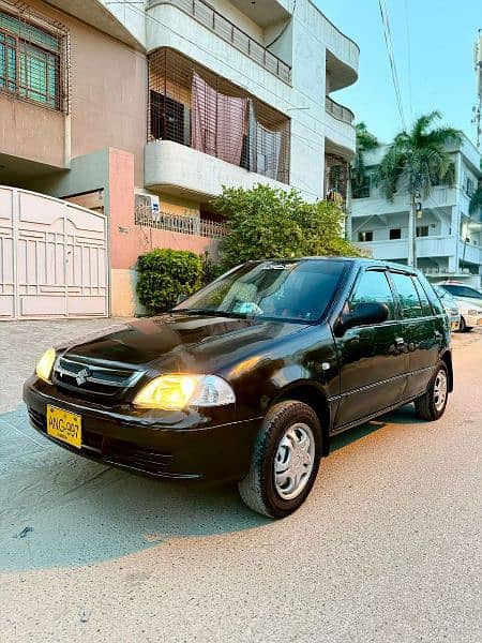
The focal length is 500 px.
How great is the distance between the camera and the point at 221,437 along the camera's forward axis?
2.74 metres

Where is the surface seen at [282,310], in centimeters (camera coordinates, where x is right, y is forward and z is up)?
(31, 381, 9)

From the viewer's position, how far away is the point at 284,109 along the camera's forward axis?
19844 millimetres

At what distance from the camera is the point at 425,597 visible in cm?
234

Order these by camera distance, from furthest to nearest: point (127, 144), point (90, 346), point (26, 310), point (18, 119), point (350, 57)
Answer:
point (350, 57), point (127, 144), point (18, 119), point (26, 310), point (90, 346)

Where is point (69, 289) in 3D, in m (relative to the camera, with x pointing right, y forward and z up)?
(-3.86, 11.27, 0.71)

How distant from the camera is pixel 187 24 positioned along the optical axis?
48.7ft

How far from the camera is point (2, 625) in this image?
6.97 ft

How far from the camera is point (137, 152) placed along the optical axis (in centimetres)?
1500

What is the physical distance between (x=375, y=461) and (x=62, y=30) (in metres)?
13.9

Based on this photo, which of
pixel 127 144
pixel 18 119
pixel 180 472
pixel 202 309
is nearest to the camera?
pixel 180 472

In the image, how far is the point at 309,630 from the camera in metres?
2.10

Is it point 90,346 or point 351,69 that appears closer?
point 90,346

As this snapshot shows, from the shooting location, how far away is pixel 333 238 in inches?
614

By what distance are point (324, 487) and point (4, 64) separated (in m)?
13.0

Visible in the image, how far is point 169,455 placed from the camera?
105 inches

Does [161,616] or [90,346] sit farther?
[90,346]

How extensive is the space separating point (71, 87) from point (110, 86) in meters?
1.29

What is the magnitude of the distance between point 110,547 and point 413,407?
13.4ft

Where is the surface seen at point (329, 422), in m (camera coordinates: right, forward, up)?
(0.62, 3.50, -0.71)

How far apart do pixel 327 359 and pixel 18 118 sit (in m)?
12.0

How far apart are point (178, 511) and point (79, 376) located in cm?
105

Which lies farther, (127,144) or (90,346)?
(127,144)
